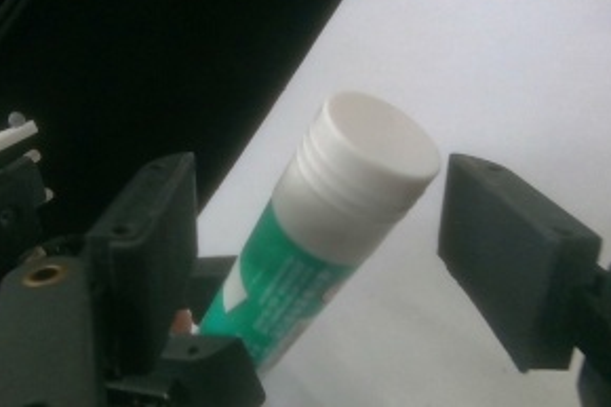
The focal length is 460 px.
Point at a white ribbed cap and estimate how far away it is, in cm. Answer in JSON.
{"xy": [363, 163], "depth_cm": 8.7}
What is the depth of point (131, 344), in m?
0.069
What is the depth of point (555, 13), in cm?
23.2
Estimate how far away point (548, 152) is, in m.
0.191
